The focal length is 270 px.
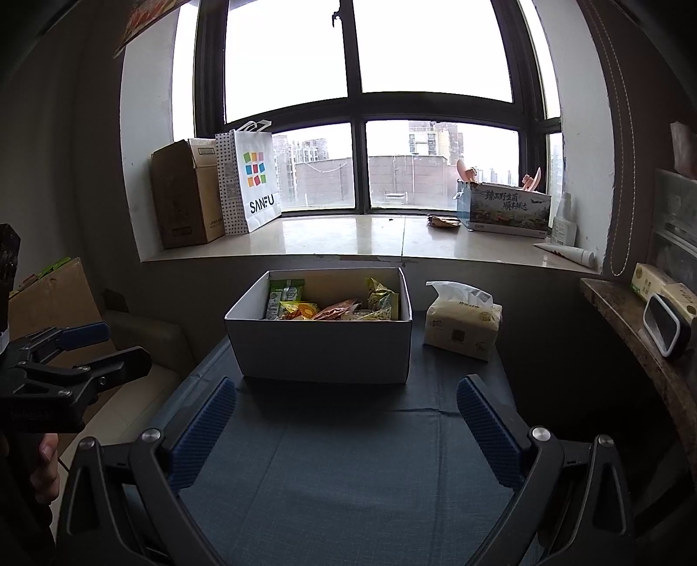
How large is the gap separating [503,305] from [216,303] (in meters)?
0.798

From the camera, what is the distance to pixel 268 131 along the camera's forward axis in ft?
3.261

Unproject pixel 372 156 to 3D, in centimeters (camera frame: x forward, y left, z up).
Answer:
(99.1, -11.9, 60.1)

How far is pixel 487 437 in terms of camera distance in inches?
3.19

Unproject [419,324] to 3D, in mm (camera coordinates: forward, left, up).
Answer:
(563, -164, -50)

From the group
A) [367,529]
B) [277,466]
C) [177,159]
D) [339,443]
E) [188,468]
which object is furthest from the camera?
[177,159]

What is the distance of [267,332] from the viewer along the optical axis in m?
0.392

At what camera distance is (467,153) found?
89.1cm

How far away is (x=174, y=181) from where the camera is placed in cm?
74.9

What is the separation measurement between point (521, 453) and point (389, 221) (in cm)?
91.4

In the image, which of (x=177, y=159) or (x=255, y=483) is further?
(x=177, y=159)

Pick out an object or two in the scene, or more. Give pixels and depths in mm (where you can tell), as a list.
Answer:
- green-yellow bag (382, 301): 480 mm
- window sill (348, 240)
- printed box (505, 209): 714 mm
- tissue pack (463, 322): 430 mm
- white cardboard box (320, 351): 396 mm
- white SANFU bag (255, 179): 931 mm

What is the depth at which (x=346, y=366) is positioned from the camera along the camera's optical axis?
0.405m

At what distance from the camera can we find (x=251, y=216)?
3.039ft

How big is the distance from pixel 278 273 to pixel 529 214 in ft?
2.623

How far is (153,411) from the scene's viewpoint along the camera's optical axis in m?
0.692

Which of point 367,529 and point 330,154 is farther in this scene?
point 330,154

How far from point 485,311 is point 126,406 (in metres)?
1.059
